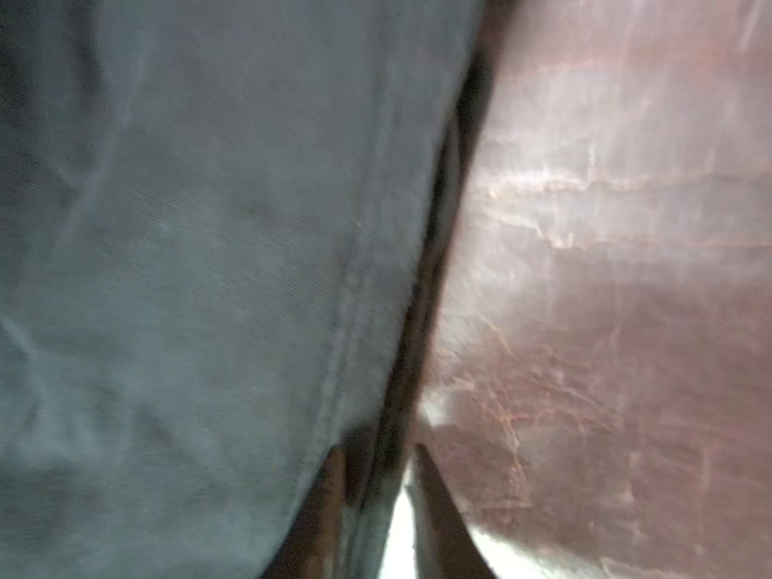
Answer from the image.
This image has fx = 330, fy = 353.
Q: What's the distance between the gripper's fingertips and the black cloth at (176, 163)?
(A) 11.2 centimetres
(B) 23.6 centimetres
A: (A) 11.2 centimetres
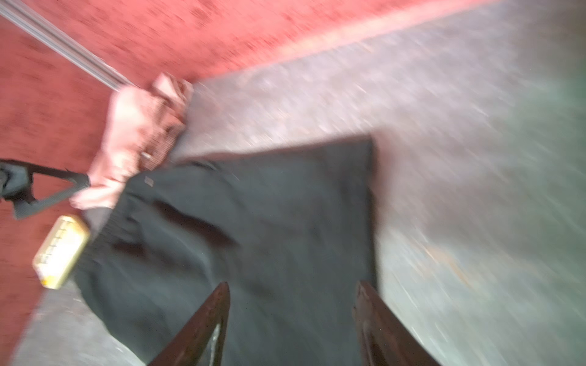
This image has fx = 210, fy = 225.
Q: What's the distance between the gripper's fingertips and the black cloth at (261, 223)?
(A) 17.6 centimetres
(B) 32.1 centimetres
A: (A) 17.6 centimetres
